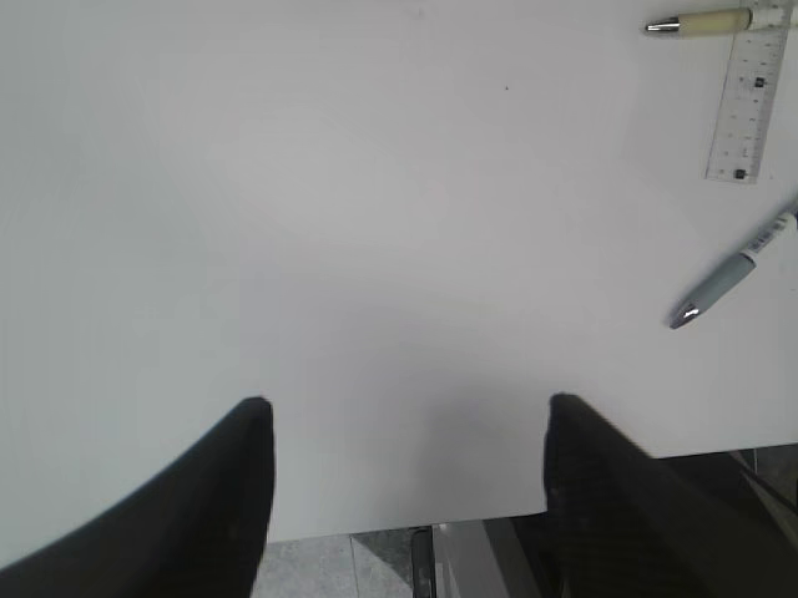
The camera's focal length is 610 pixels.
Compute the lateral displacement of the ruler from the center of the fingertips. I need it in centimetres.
19.1 cm to the right
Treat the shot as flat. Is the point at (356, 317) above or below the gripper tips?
Above
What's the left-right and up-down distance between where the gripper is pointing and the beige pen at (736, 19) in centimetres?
17.7 cm to the right; 8.4 cm up
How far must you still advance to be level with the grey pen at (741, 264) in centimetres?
Around 21.7 cm
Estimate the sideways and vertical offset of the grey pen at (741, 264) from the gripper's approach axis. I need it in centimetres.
18.1 cm to the right; 4.1 cm down
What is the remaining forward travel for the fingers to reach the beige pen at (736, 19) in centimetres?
Around 26.2 cm
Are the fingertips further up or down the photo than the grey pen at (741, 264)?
Down
